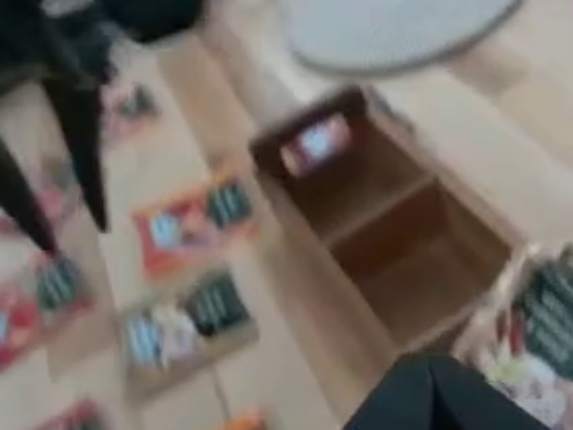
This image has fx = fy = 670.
Could you tell me how far apart the surface at column 162, row 286 and the surface at column 267, row 397 really are? Measure in cm. Tell me briefly.
=> approx 11.6 centimeters
Estimate, in the real 3D scene, the distance from the surface at column 32, row 29 to the surface at column 400, row 67. Measure in cm. Tell me briefly.
=> ~27.8 centimeters
how far away is the surface at column 13, row 278 from the camera in this shot
Measure in cm. Tell me briefly.
=> The surface at column 13, row 278 sits about 46.9 centimeters away.
Need depth of the surface at column 267, row 397 from the camera. Measure in cm. Tell me briefly.
=> I'd estimate 32.3 centimeters.
Which is nearer in depth, the surface at column 32, row 29 or the surface at column 340, row 125? Tell me briefly.
=> Looks like the surface at column 32, row 29.
depth from camera for the surface at column 7, row 414
Measure in cm. Tell me briefly.
=> The camera is 38.2 centimeters from the surface at column 7, row 414.
How far does the surface at column 13, row 278 sit from the surface at column 7, row 414? Measure in cm. Tell me briefly.
=> Best guess: 11.4 centimeters.
